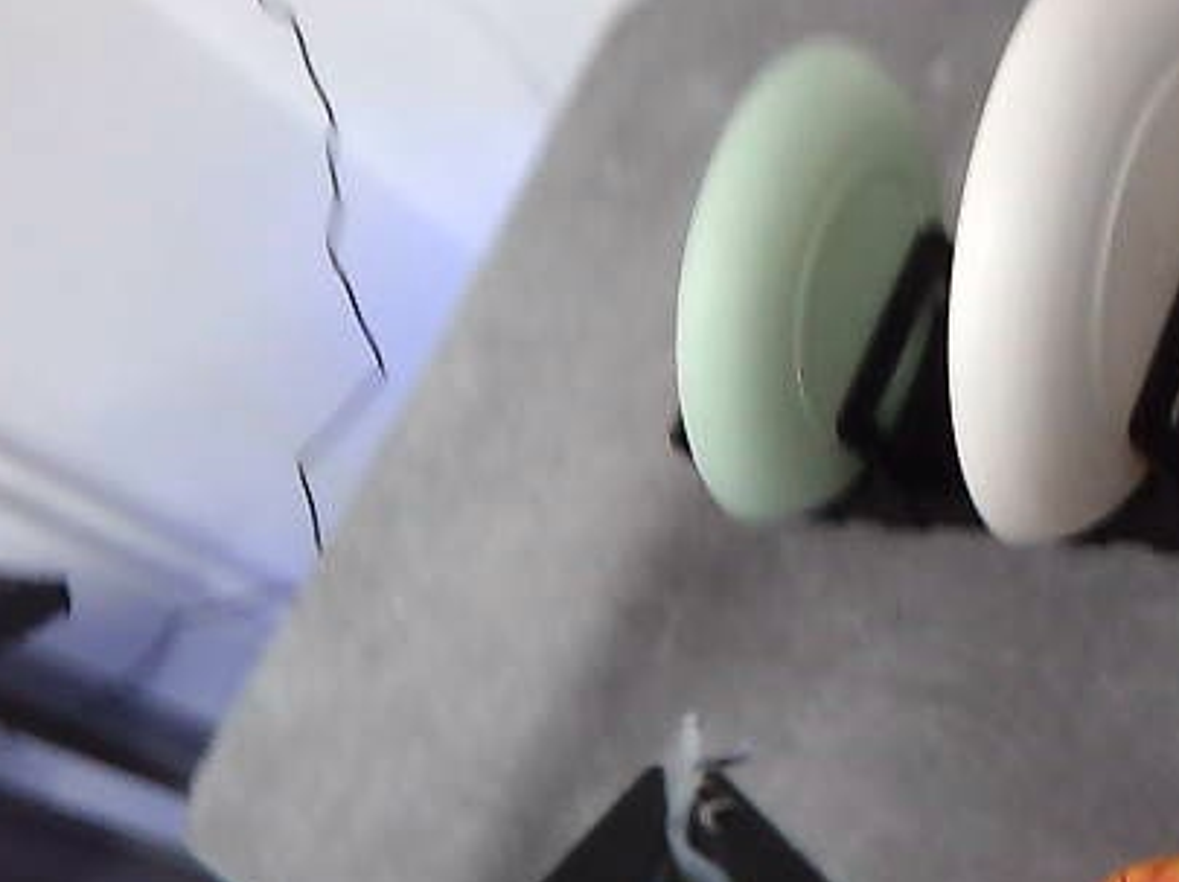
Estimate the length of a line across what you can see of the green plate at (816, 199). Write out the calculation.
Actual span ≈ 18.4 cm
Edge pixels: (724, 507), (865, 57)
Apparent span = √((865 − 724)² + (507 − 57)²) = 472 px
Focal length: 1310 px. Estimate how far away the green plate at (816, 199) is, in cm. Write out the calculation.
Depth = focal length × actual span / apparent span = 1310 × 18.4 / 472 = 51.1 cm
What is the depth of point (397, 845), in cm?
73.6
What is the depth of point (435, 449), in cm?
94.3
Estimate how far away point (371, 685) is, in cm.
84.1
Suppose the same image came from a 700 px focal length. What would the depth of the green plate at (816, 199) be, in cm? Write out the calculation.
Depth = focal length × actual span / apparent span = 700 × 18.4 / 472 = 27.3 cm
